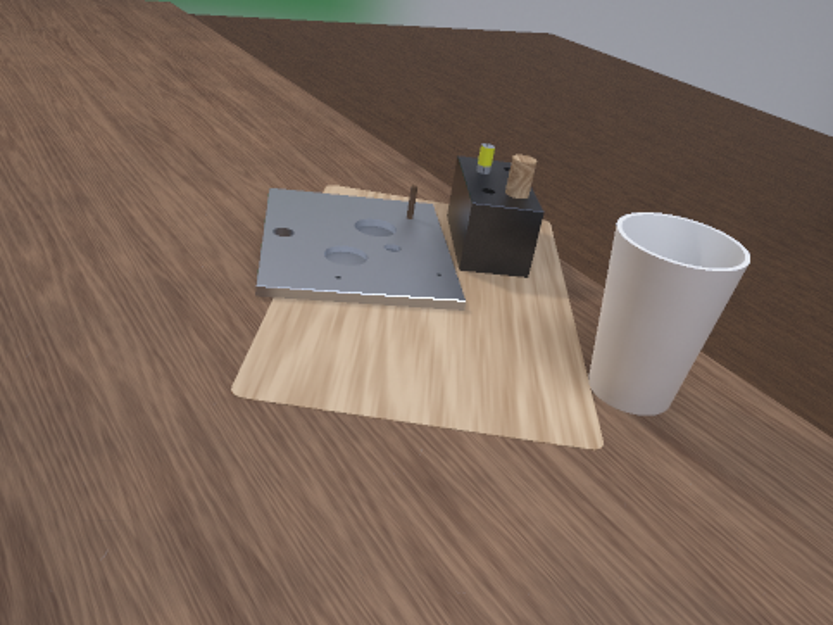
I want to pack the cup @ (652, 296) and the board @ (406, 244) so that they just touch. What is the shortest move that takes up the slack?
approx. 10.6 cm
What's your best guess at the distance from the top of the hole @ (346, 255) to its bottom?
approx. 0.5 cm
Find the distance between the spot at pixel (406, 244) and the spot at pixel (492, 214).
approx. 7.9 cm
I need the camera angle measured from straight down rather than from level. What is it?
approx. 60°
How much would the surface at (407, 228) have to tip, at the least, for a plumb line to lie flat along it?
approx. 90°
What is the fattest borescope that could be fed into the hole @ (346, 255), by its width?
approx. 3.5 cm
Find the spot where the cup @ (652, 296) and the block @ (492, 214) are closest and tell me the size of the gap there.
approx. 12.4 cm
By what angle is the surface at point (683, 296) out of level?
approx. 84°
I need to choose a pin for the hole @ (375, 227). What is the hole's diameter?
approx. 3.7 cm
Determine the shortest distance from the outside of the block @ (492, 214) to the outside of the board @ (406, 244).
approx. 0.7 cm
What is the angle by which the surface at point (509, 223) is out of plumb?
approx. 0°
